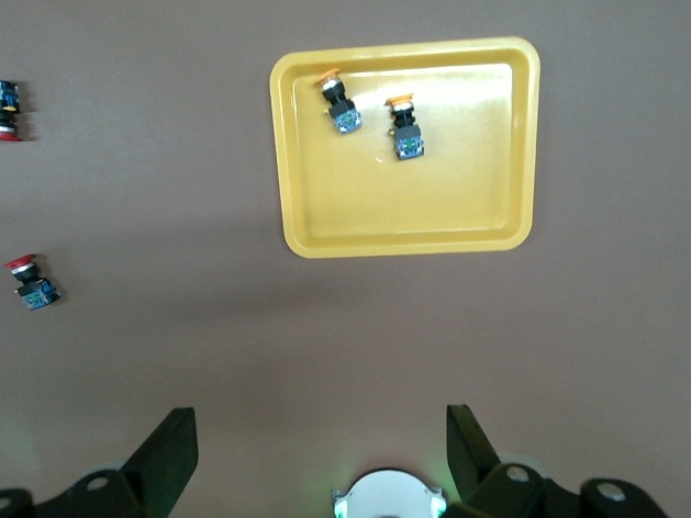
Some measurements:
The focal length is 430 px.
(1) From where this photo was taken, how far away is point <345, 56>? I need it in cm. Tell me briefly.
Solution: Looks like 52.3 cm.
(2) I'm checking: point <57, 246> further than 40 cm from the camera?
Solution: Yes
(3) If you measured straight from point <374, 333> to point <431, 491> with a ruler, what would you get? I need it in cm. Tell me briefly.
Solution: About 30.2 cm.
